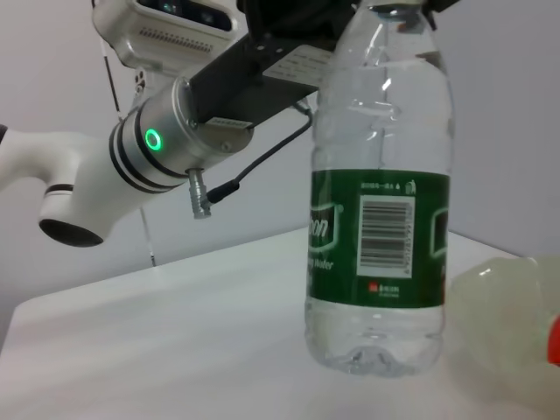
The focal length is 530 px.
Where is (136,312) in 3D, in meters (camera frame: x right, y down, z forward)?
(-0.186, 0.126, 0.659)

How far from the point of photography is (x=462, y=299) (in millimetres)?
462

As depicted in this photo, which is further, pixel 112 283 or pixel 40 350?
pixel 112 283

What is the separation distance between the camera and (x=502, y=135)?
0.638 m

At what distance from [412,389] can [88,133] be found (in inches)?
22.24

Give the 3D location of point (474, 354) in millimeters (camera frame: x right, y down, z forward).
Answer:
(142, 108, 404)

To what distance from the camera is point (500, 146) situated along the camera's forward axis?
645 mm

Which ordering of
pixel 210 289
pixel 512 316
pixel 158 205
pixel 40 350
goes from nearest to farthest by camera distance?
pixel 512 316, pixel 40 350, pixel 210 289, pixel 158 205

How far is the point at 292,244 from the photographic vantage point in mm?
822

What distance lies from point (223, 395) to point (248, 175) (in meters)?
0.450

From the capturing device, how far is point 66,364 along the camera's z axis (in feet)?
1.833

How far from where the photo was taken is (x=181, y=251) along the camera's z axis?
84.8 centimetres

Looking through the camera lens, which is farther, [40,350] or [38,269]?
[38,269]

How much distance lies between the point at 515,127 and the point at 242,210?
1.411ft

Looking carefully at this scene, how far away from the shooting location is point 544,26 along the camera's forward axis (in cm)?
54.5

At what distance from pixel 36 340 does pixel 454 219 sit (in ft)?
1.869

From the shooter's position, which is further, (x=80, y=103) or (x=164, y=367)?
(x=80, y=103)

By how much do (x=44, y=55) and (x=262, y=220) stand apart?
1.306 ft

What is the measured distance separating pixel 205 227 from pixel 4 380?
375 millimetres

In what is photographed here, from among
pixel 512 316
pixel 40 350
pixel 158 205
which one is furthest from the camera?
pixel 158 205

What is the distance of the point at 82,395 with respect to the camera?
495mm

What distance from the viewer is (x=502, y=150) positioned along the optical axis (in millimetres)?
643

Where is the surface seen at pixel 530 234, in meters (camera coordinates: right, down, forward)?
(0.290, 0.028, 0.633)
